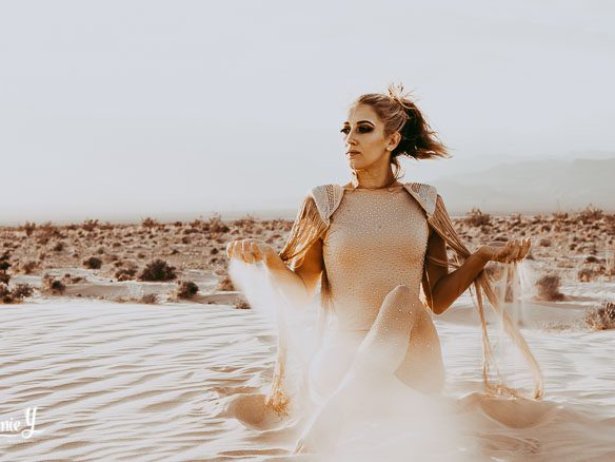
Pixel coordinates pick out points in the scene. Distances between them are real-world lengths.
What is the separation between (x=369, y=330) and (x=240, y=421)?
93 centimetres

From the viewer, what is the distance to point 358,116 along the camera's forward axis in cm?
415

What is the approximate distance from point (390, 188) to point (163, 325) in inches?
166

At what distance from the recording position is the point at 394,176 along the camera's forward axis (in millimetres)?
4402

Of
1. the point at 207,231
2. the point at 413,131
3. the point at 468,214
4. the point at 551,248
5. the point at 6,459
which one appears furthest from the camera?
the point at 468,214

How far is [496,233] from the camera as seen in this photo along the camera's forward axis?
26.6 m

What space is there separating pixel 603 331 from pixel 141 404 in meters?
6.09

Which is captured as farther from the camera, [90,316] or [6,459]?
[90,316]

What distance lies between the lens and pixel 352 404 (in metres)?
3.35

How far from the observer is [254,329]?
763 cm

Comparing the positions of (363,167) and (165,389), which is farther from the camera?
(165,389)

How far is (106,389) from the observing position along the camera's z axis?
5087 mm

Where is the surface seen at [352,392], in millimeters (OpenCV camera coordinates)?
(199, 717, 3368)

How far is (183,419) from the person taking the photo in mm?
4354

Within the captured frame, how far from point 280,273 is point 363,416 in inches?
35.8

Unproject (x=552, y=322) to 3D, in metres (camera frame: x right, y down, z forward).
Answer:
(3.17, 1.18, 9.87)

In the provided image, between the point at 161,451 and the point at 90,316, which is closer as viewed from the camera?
the point at 161,451

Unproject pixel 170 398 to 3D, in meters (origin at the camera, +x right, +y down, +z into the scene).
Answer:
(-0.88, 1.07, 4.86)

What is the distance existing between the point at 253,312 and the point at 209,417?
4.71m

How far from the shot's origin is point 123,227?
3613cm

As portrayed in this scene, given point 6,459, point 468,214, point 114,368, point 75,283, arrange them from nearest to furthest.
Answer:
point 6,459 → point 114,368 → point 75,283 → point 468,214

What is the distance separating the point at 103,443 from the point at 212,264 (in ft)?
44.8

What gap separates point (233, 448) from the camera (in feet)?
12.1
